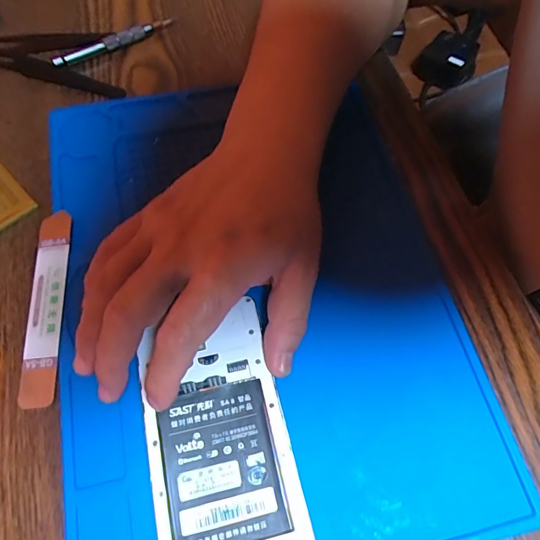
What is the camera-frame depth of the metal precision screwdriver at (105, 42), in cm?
33.3
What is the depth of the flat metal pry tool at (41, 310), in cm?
24.7
